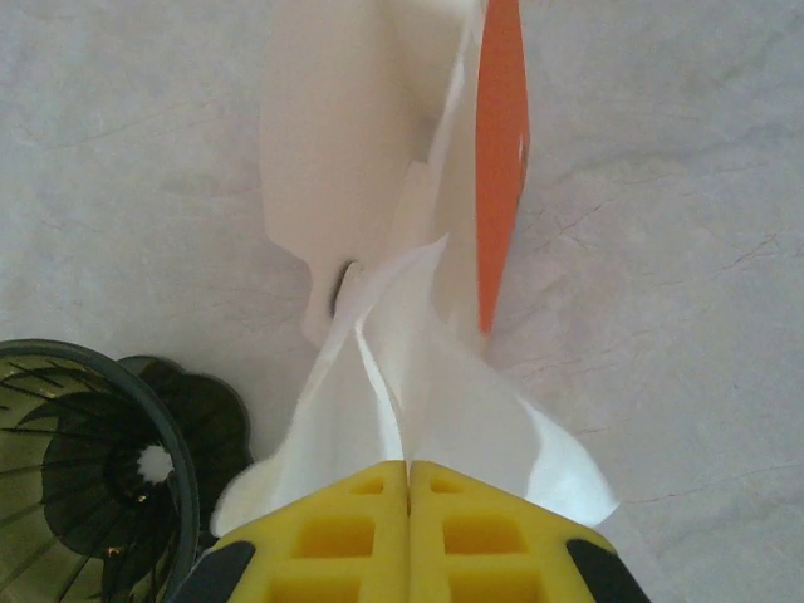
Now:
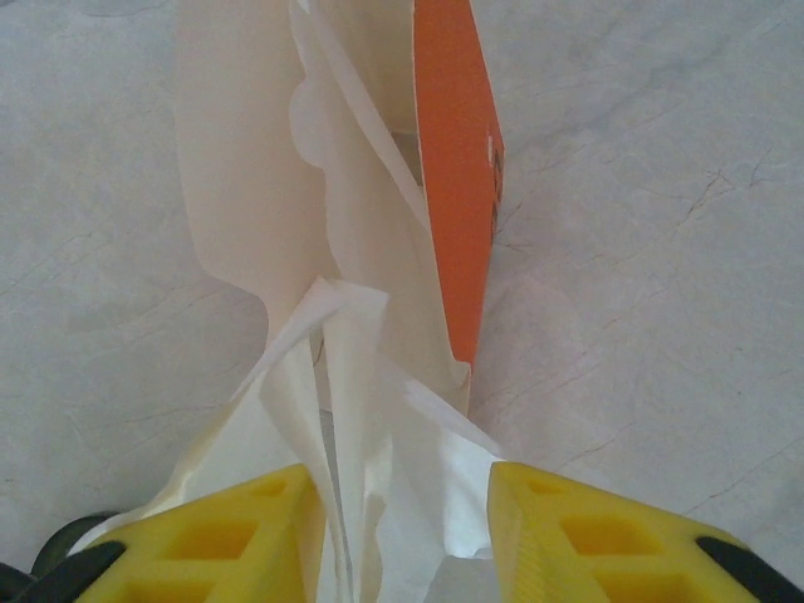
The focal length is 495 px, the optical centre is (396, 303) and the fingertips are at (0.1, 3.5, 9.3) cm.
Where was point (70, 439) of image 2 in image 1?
[141, 284]
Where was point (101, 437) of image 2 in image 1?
[168, 292]
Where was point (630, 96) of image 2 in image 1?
[724, 143]
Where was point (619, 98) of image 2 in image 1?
[715, 142]
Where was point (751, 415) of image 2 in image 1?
[726, 442]
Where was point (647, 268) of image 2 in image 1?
[685, 296]
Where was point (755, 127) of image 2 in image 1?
out of view
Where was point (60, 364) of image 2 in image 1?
[146, 215]
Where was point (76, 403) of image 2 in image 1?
[152, 254]
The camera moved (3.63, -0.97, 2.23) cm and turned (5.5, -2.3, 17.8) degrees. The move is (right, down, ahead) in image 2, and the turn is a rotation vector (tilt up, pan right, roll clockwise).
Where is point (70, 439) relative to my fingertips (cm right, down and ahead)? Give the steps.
In image 1: (141, 284)
Lens distortion: small
Without the rotation = (141, 284) rotated by (-5.5, 2.3, -17.8) degrees = (177, 406)
Shift in x = 177 − 70 = 107 px
Pixels from centre = 177 − 396 = -219 px
Depth = (focal length × move right − pixels from centre × move ahead) ÷ shift = (495 × 3.63 − (-219) × 2.23) ÷ 107 = (1796.85 − (-488.37)) ÷ 107 = 2285.22 ÷ 107 = 21.4 cm
Right of the camera = (x − centre x) × depth ÷ focal length = (70 − 396) × 21.4 ÷ 495 = -14.1 cm
Down from the camera = (y − centre y) × depth ÷ focal length = (439 − 303) × 21.4 ÷ 495 = 5.9 cm
Offset = (right, down, depth) − fingertips = (-14.1, 5.9, 21.4) − (0.1, 3.5, 9.3) = (-14.2, 2.4, 12.1) cm
Between the fingers? no
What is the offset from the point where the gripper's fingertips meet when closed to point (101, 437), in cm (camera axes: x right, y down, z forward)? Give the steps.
In image 1: (168, 292)
Lens distortion: small
Without the rotation = (168, 292) rotated by (-5.5, 2.3, -17.8) degrees = (204, 405)
Shift in x = 204 − 101 = 103 px
Pixels from centre = 204 − 396 = -192 px
Depth = (focal length × move right − pixels from centre × move ahead) ÷ shift = (495 × 3.63 − (-192) × 2.23) ÷ 103 = (1796.85 − (-428.16)) ÷ 103 = 2225.01 ÷ 103 = 21.6 cm
Right of the camera ≈ -13.0 cm
Down from the camera ≈ 6.0 cm
Offset = (right, down, depth) − fingertips = (-13.0, 6.0, 21.6) − (0.1, 3.5, 9.3) = (-13.1, 2.5, 12.3) cm
Between the fingers? no
